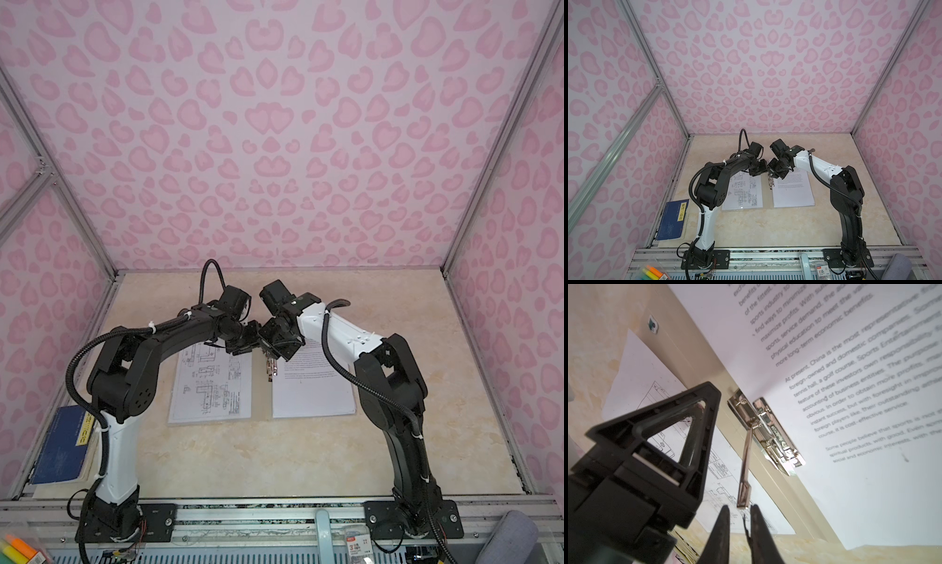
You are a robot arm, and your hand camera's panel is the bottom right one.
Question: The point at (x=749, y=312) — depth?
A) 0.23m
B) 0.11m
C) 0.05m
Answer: B

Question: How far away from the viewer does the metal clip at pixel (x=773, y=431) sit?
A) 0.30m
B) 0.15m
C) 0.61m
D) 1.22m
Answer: B

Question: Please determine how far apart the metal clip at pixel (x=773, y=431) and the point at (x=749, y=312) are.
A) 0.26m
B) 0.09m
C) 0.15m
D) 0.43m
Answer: B

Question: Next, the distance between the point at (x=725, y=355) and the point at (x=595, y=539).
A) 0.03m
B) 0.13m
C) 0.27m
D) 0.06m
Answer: B

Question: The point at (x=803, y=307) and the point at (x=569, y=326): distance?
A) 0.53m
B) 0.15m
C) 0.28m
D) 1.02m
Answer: C

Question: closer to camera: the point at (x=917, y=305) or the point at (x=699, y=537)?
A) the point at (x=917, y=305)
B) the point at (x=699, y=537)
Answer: A

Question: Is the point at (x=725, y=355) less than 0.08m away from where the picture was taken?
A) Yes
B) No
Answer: B

